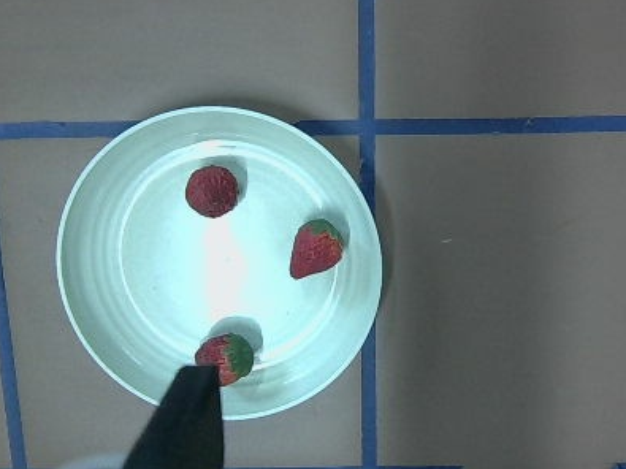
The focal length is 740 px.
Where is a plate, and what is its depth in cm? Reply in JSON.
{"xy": [159, 278], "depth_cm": 48.7}
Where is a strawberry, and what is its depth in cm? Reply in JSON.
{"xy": [317, 249], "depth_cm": 45.7}
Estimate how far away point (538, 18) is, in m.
0.454
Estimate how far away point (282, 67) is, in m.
0.460
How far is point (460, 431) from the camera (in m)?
0.524
